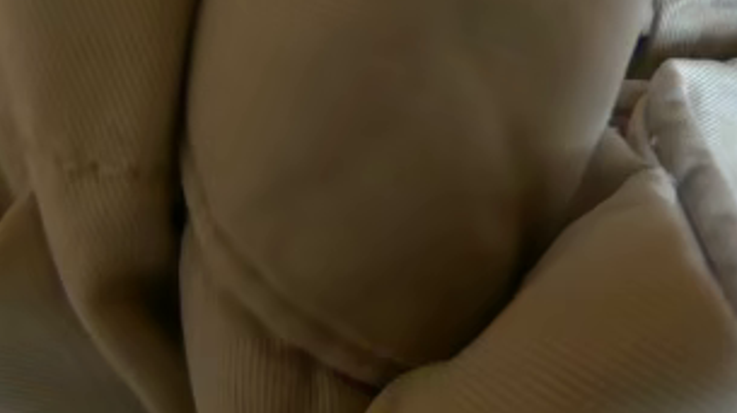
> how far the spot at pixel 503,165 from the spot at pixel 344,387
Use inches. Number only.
1.2
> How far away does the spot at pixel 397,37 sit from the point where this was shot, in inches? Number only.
3.2
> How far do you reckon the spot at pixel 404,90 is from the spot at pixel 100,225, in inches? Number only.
1.5
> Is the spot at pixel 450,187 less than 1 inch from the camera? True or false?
false
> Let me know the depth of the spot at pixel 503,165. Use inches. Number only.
3.3
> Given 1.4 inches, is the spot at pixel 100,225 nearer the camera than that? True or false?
false
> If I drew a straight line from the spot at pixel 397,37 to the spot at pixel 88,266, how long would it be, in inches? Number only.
1.7
